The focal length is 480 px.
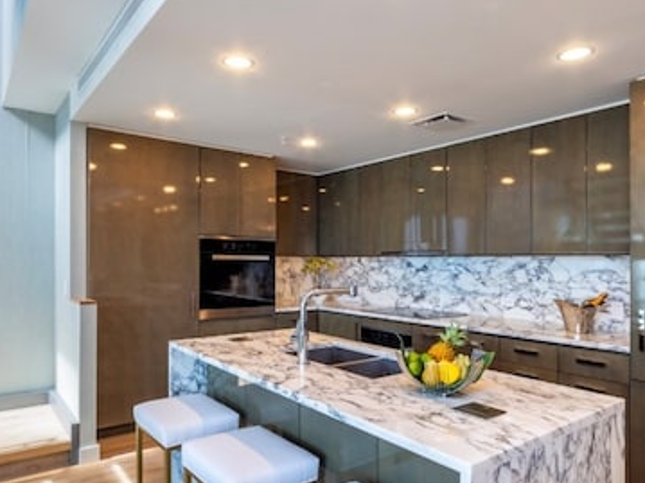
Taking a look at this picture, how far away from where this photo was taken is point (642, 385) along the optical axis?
2.42 metres

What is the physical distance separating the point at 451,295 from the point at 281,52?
2.74 meters

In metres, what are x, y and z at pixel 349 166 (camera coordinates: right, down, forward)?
(0.27, -0.73, 4.81)

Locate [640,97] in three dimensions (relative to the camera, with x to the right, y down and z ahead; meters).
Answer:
(1.63, -0.73, 2.52)

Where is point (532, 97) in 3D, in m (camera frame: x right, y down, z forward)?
(1.22, -0.82, 2.84)

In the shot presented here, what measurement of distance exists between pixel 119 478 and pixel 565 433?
2.63 m

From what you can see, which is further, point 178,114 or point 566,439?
point 178,114

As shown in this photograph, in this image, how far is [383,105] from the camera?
298 cm

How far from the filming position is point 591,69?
242 cm

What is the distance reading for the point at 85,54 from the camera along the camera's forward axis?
2739 millimetres

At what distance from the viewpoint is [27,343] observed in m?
3.71

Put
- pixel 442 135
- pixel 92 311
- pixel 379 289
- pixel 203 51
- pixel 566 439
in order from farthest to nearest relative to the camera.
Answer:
pixel 379 289 > pixel 442 135 > pixel 92 311 > pixel 203 51 > pixel 566 439

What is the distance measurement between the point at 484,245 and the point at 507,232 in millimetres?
205

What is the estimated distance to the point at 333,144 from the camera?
4.00 meters

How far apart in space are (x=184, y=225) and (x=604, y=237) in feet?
9.67

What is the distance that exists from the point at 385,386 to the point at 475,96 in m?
1.87

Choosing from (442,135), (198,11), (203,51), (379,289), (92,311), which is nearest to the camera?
(198,11)

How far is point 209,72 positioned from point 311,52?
583mm

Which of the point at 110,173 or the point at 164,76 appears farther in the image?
the point at 110,173

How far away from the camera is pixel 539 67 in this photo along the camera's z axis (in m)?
2.41

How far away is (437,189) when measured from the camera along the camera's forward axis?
3977 millimetres

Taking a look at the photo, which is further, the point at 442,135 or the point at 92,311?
the point at 442,135

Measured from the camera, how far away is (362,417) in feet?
4.47
